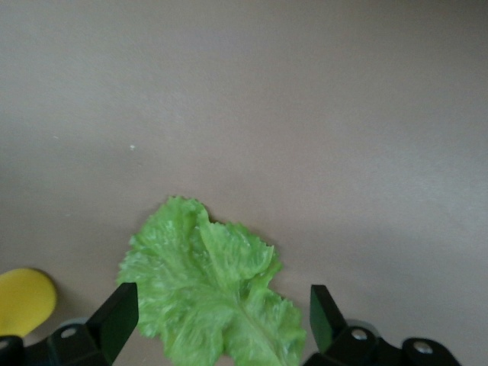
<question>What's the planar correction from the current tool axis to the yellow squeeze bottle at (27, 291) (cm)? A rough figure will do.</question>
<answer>Left: 14 cm, then down: 2 cm</answer>
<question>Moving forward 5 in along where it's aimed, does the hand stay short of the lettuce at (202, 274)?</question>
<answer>No</answer>
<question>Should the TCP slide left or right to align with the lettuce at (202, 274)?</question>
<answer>Left</answer>
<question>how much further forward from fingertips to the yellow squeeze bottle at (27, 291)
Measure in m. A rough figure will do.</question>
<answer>0.04 m</answer>
